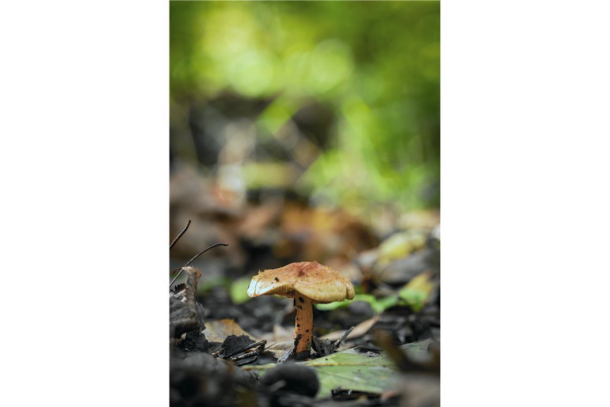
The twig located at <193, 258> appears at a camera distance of 37.9 cm.
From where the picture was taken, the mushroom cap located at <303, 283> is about 36.4 cm away.
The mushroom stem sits 38.2 cm from the camera.
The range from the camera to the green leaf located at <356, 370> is 36.2 cm.
